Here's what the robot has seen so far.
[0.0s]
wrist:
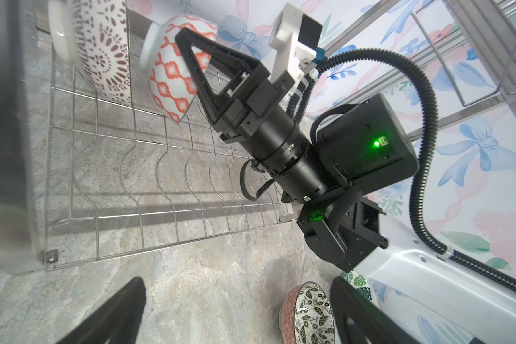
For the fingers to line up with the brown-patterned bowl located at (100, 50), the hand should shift 4.6 in left.
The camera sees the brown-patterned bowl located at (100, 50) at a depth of 6.5 in.
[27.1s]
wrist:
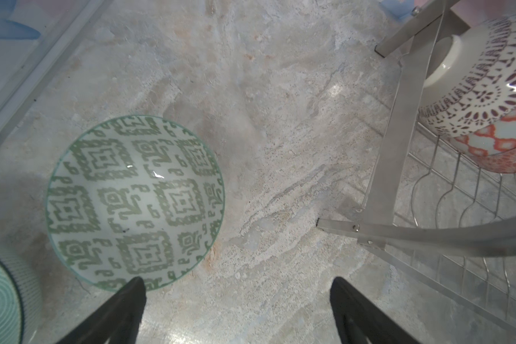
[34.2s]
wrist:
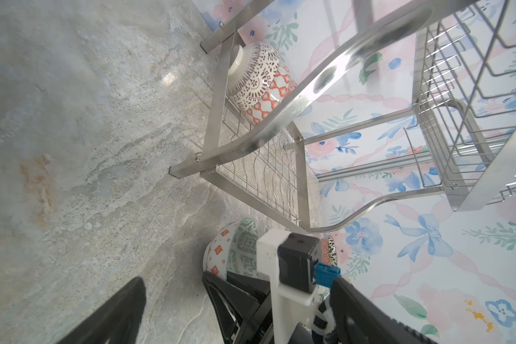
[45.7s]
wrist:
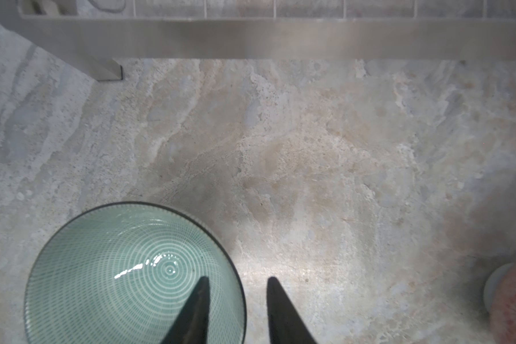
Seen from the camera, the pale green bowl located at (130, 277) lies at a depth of 5.7 in.
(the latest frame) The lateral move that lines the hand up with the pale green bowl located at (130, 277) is 3.2 in left.
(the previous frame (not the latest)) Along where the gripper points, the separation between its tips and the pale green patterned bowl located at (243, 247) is 6.6 in.
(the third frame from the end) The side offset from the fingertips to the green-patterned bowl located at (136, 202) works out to 3.9 in left.
